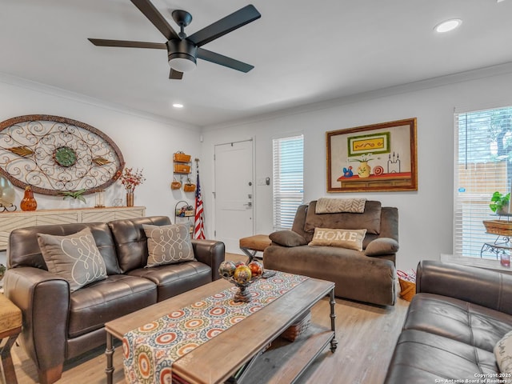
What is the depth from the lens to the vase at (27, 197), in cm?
310.9
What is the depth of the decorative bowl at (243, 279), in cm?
163.1
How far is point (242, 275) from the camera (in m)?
1.599
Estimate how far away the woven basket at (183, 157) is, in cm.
502.0
